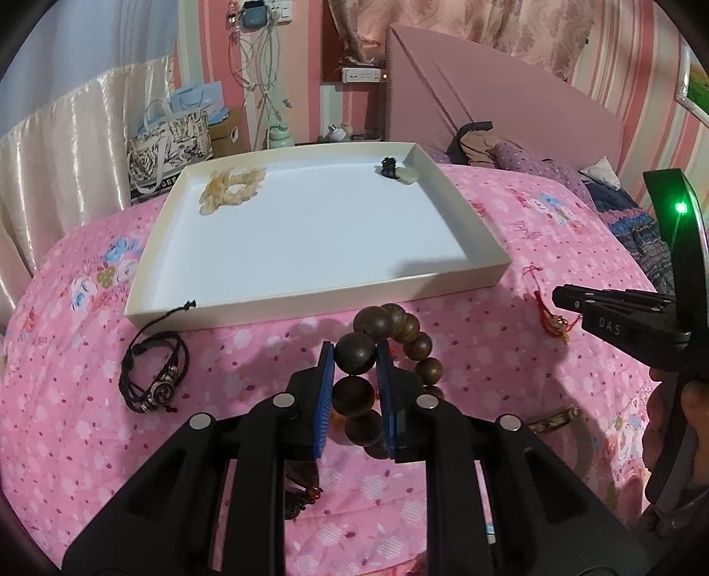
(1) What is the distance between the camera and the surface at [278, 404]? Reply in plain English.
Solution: From where the picture was taken, the surface at [278, 404] is about 3 inches away.
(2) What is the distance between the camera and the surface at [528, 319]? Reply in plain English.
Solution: From where the picture was taken, the surface at [528, 319] is about 8 inches away.
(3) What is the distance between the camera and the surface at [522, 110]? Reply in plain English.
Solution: From where the picture was taken, the surface at [522, 110] is about 36 inches away.
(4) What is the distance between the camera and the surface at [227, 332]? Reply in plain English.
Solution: From where the picture was taken, the surface at [227, 332] is about 8 inches away.
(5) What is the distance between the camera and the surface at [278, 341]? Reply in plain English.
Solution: From where the picture was taken, the surface at [278, 341] is about 8 inches away.
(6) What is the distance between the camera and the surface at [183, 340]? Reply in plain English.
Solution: From where the picture was taken, the surface at [183, 340] is about 7 inches away.
